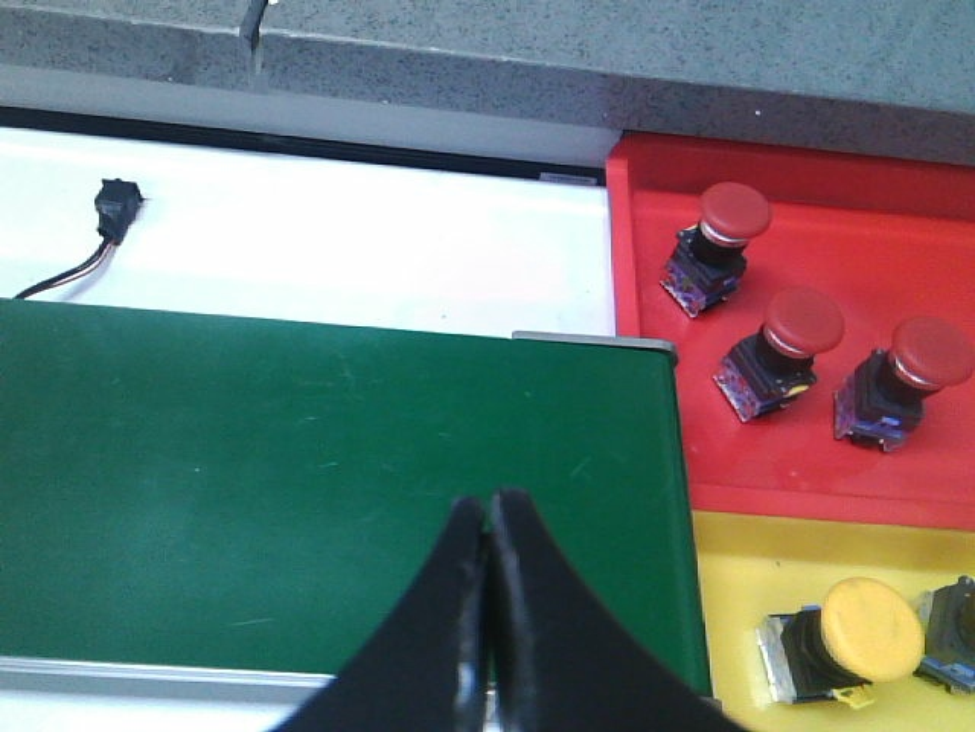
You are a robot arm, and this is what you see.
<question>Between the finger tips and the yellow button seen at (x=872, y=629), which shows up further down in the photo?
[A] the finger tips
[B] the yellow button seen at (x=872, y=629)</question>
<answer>B</answer>
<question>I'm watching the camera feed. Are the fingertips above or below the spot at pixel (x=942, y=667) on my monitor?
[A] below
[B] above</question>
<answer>B</answer>
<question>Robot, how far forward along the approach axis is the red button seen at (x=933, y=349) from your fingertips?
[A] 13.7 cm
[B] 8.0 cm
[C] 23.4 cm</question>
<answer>C</answer>
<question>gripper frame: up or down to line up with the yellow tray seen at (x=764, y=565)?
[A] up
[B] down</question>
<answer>B</answer>
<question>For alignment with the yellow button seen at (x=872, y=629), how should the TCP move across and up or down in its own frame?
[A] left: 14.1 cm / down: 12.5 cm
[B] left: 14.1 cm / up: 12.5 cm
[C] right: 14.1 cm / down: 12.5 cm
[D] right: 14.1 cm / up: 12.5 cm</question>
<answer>C</answer>
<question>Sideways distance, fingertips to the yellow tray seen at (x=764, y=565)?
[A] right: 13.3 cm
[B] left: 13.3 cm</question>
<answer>A</answer>
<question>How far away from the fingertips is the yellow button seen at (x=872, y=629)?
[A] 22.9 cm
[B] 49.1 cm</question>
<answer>A</answer>
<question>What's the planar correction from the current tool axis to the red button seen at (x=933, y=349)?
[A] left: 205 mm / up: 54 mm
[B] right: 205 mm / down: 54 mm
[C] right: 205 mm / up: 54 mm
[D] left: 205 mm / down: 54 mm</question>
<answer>B</answer>
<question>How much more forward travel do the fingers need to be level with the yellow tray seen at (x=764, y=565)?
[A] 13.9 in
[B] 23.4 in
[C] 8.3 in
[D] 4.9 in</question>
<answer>C</answer>
